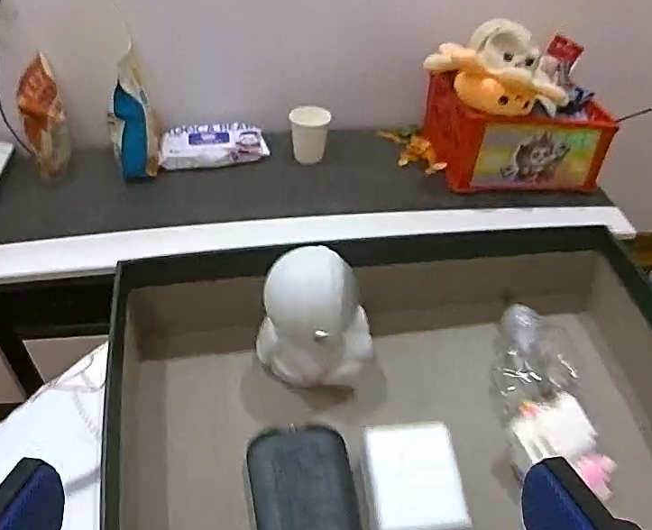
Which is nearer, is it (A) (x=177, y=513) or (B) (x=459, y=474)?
(A) (x=177, y=513)

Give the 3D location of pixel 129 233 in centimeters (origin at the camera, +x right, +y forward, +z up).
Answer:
(-30.9, 84.0, 5.3)

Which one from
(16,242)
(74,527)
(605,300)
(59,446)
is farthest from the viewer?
(16,242)

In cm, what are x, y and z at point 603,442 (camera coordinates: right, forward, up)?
(15.1, 26.1, -9.2)

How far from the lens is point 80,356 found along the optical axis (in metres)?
0.896

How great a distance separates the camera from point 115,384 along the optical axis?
21.9 cm

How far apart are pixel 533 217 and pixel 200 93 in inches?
25.87

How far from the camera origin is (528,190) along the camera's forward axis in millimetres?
1005

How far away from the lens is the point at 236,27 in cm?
94.2

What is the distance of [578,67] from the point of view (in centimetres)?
110.2

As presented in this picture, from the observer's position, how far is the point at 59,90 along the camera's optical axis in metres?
0.941

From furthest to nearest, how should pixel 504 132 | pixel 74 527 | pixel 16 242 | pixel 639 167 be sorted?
1. pixel 639 167
2. pixel 504 132
3. pixel 16 242
4. pixel 74 527

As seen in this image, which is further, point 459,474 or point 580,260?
point 580,260

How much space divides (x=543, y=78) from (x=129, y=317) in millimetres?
817

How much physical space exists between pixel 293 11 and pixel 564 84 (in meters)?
0.561

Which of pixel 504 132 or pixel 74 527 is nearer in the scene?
pixel 74 527

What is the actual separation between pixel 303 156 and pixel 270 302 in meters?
0.789

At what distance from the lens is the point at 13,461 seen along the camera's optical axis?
232 mm

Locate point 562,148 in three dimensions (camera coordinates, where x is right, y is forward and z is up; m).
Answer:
(0.437, 0.950, 0.219)

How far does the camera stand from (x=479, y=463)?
9.84 inches

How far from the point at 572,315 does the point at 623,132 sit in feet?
3.801

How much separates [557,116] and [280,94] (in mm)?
530

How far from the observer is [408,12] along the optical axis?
0.975m
